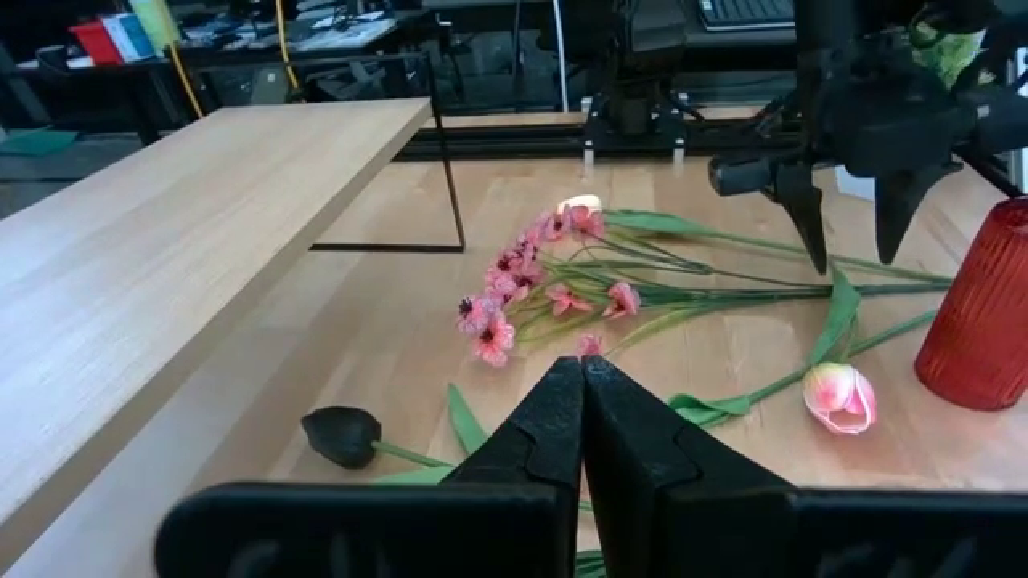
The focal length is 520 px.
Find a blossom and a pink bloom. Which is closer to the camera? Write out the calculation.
Blossom: pixel (840, 402), depth ≈ 28.1 cm
Pink bloom: pixel (493, 342), depth ≈ 34.9 cm
Comparison: 28.1 < 34.9
Answer: blossom
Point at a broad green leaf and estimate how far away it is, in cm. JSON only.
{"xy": [458, 418], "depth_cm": 33.0}
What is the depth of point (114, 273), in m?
0.23
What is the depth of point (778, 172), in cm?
34.6
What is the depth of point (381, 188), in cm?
63.3
